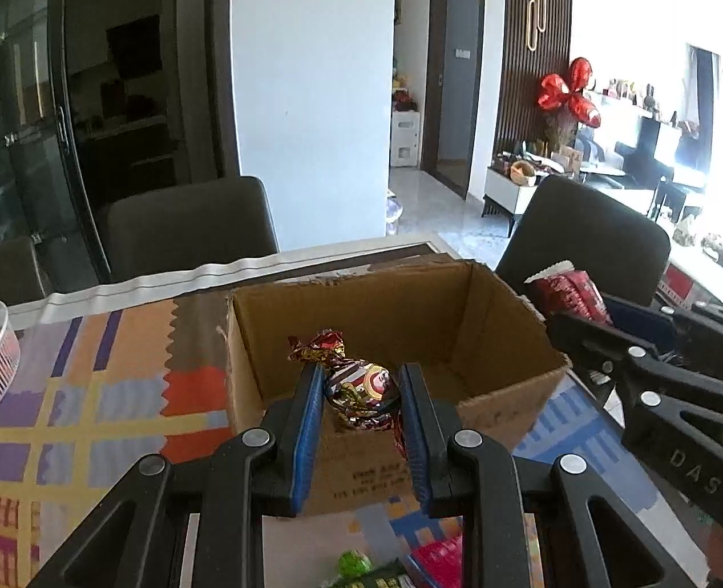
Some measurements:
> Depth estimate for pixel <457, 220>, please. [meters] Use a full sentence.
The depth of pixel <457, 220> is 2.503m.
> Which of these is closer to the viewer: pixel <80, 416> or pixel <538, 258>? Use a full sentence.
Measured from the camera, the closer of pixel <80, 416> and pixel <538, 258> is pixel <80, 416>.
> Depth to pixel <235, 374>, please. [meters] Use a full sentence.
The scene depth at pixel <235, 374> is 0.224m.
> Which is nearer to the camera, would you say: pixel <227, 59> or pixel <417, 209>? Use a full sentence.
When pixel <227, 59> and pixel <417, 209> are compared by distance to the camera, the closer is pixel <227, 59>.
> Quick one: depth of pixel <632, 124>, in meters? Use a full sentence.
Pixel <632, 124> lies at roughly 2.344m from the camera.
